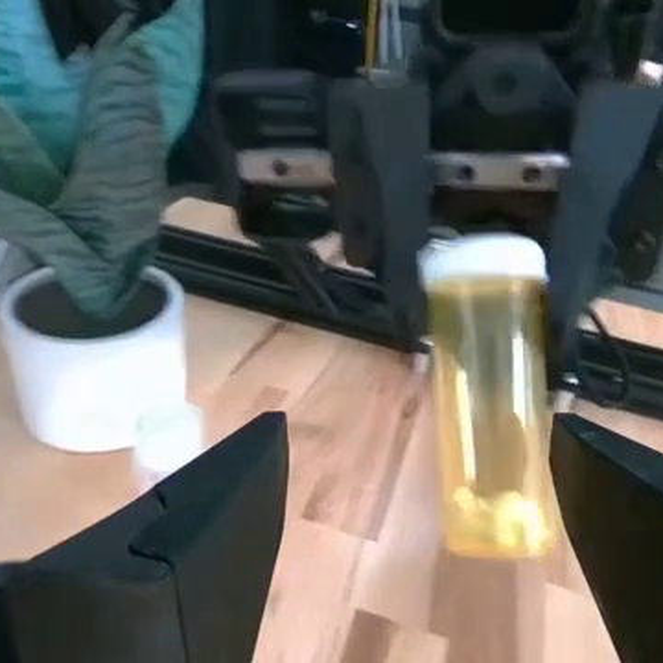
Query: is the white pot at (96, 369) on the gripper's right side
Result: no
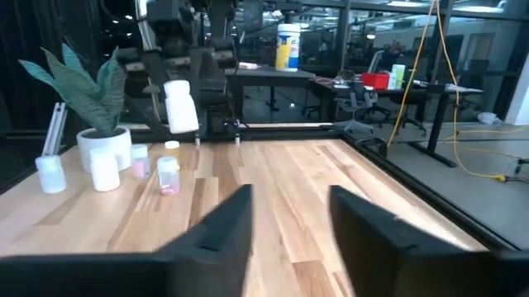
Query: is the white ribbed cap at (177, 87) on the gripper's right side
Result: no
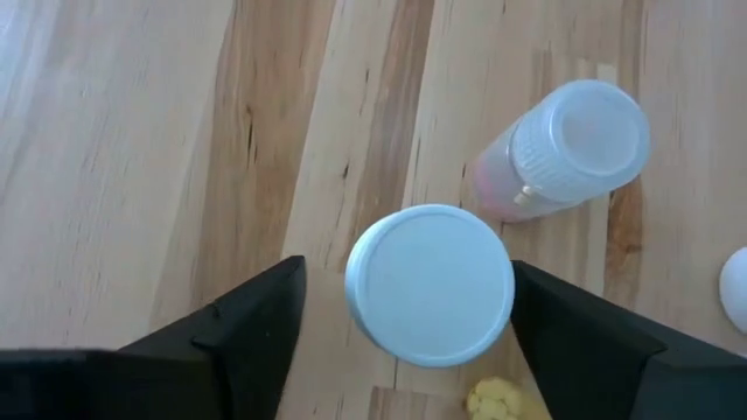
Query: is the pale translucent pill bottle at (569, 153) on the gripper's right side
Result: yes
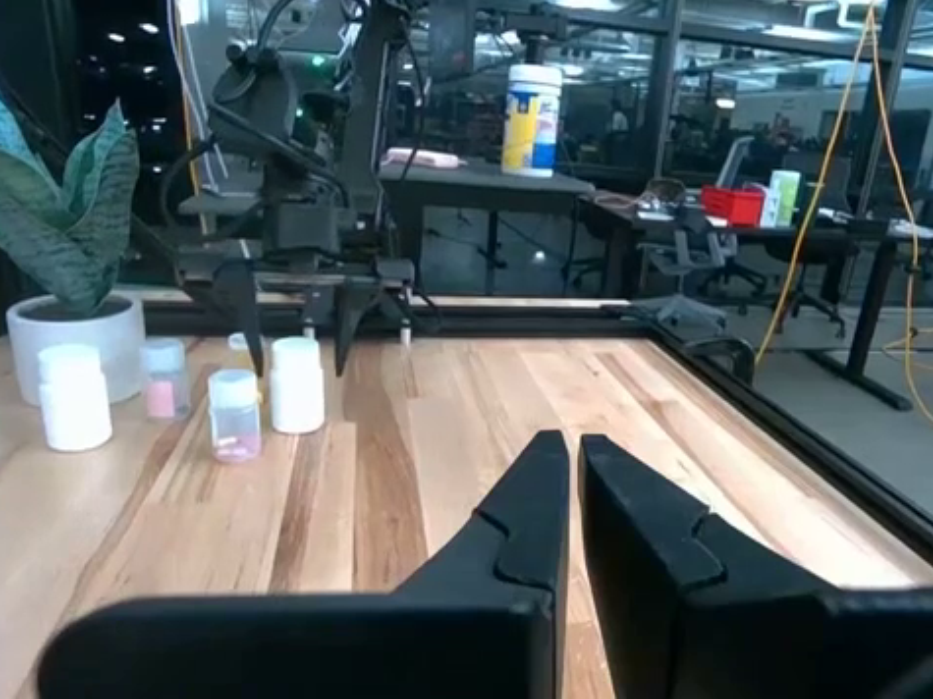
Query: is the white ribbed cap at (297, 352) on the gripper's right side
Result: no
